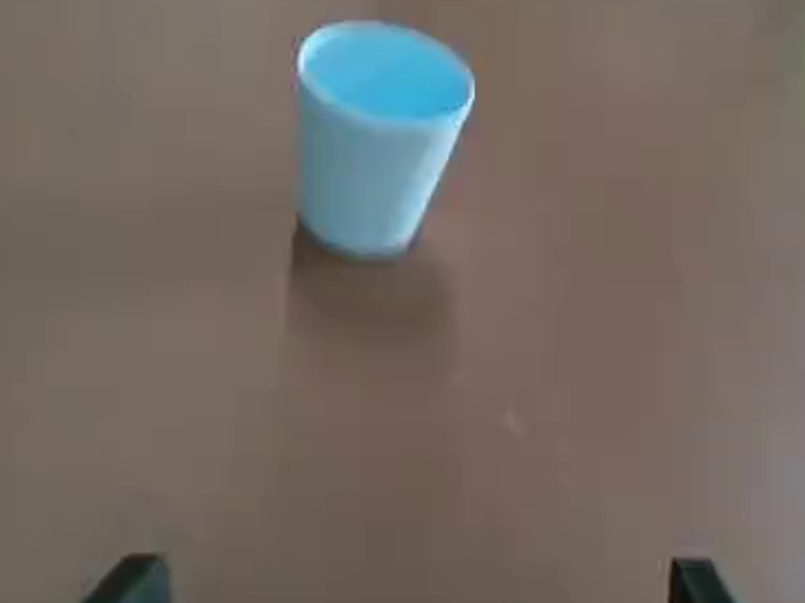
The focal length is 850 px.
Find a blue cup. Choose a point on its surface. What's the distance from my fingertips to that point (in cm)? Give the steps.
Where the fingertips would meet: pixel (424, 568), depth ~ 15.6 cm
Blue cup: pixel (386, 90), depth ~ 39.9 cm
Forward = object depth - fingertip depth = 39.9 - 15.6 = 24.3 cm
Right of the fingertips ~ -3.1 cm
Down from the fingertips ~ -14.6 cm
Distance = sqrt(forward**2 + right**2 + down**2) = sqrt(24.3**2 + (-3.1)**2 + (-14.6)**2) = 28.5 cm
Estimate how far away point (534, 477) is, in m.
0.344
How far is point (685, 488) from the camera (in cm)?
36.4
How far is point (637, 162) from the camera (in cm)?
51.8
